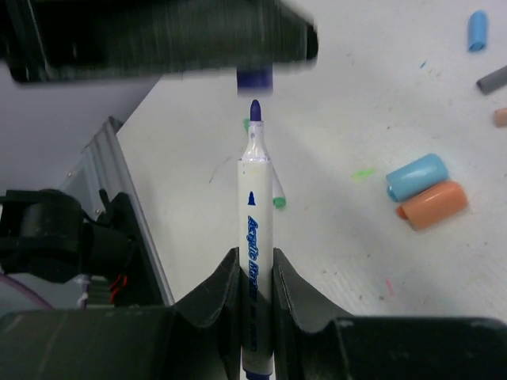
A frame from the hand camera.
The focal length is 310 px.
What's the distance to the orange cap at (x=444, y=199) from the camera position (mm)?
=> 216 millimeters, roughly.
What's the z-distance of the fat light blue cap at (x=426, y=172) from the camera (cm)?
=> I'd say 22.9 centimeters.
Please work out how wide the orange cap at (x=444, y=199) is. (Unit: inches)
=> Roughly 1.0 inches.
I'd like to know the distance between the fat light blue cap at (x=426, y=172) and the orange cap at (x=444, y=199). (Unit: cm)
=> About 2.5 centimeters.
